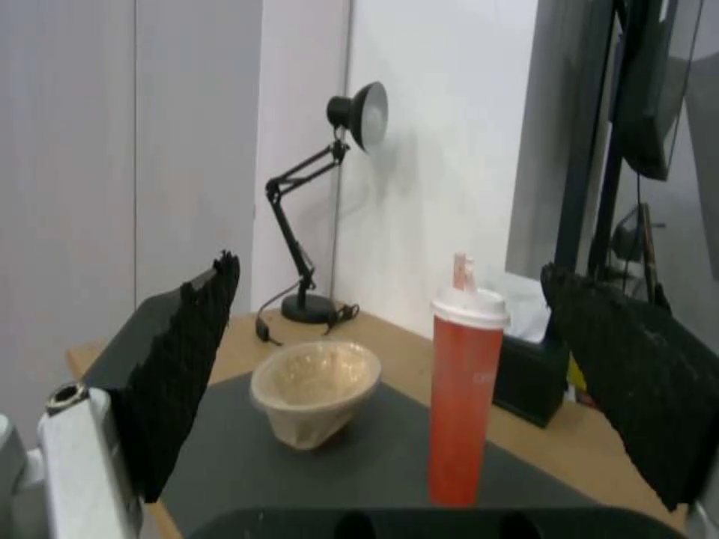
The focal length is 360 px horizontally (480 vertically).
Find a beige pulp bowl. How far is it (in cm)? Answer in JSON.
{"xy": [311, 386], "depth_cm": 57.0}
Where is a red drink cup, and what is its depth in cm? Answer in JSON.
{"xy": [470, 320], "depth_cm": 37.5}
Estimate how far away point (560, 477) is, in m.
0.493
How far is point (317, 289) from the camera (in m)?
1.163
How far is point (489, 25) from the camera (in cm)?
80.2
